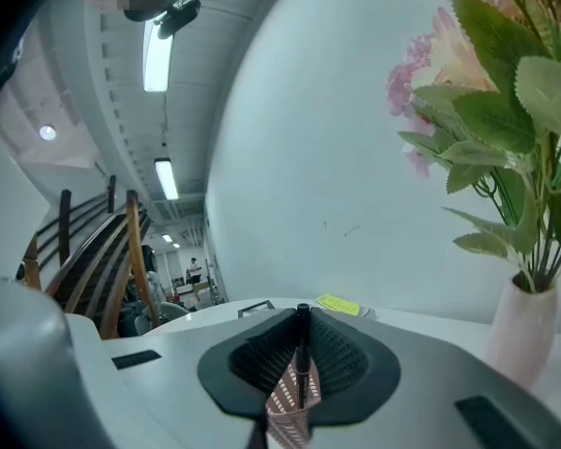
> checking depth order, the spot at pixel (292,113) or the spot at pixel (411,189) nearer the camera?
the spot at pixel (411,189)
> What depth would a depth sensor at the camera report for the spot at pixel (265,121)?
59.8 cm
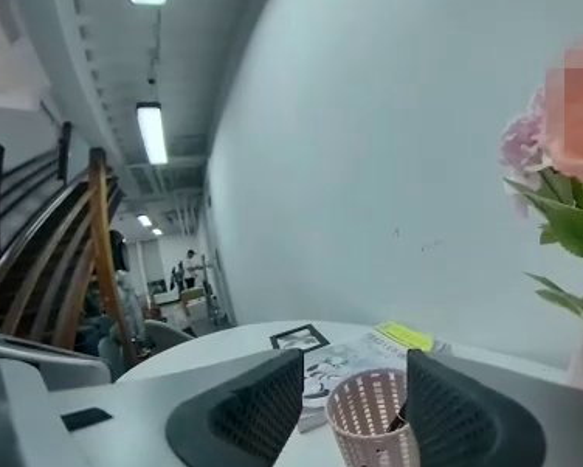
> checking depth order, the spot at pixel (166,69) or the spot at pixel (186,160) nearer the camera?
the spot at pixel (166,69)
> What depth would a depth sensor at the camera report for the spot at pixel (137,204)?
419.8 cm
